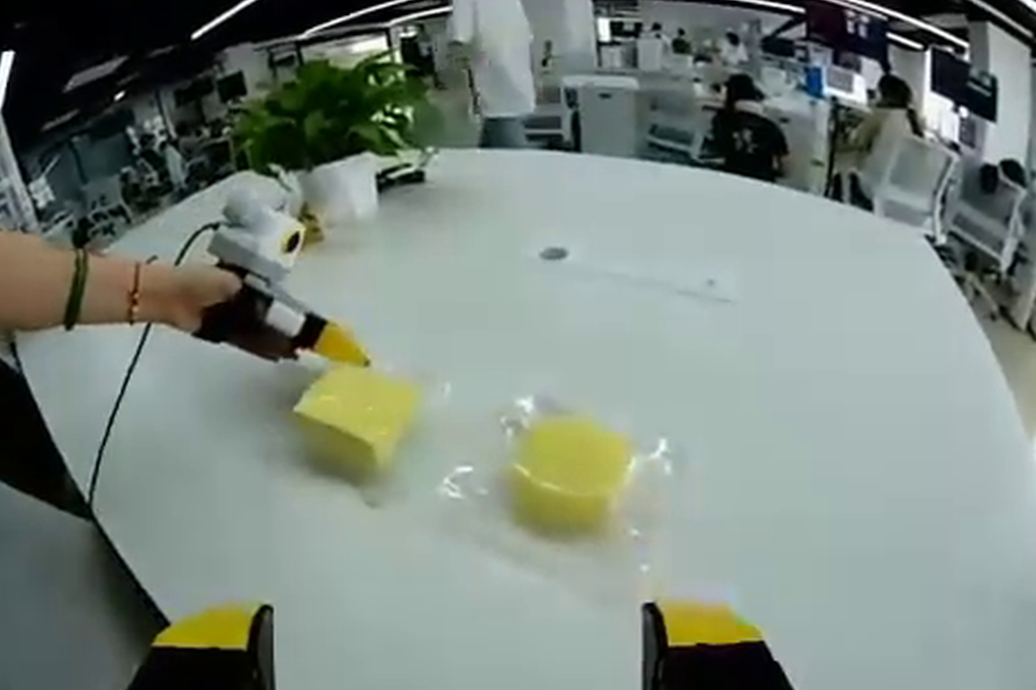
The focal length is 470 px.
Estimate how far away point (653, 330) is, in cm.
45.9
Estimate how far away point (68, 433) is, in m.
0.50
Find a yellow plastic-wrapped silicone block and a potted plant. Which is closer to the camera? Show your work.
Yellow plastic-wrapped silicone block: at (570, 460), depth ~ 30.4 cm
Potted plant: at (335, 117), depth ~ 69.2 cm
Compare the depths: 30.4 < 69.2
Closer: yellow plastic-wrapped silicone block
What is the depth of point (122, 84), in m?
3.64
